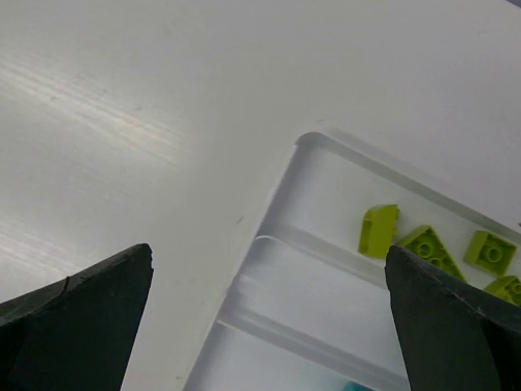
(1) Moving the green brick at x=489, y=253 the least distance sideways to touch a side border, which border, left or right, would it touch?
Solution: right
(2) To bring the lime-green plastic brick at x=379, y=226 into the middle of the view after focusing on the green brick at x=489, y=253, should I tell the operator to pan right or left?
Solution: left
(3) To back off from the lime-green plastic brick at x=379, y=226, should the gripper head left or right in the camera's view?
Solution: left
